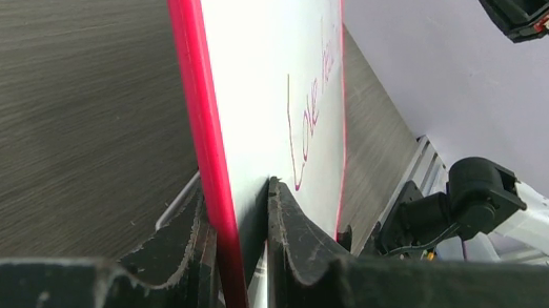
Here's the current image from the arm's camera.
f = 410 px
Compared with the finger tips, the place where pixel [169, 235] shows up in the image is lower.
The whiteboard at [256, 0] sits 7 centimetres from the gripper's fingertips.
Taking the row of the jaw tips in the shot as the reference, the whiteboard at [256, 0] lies above it.
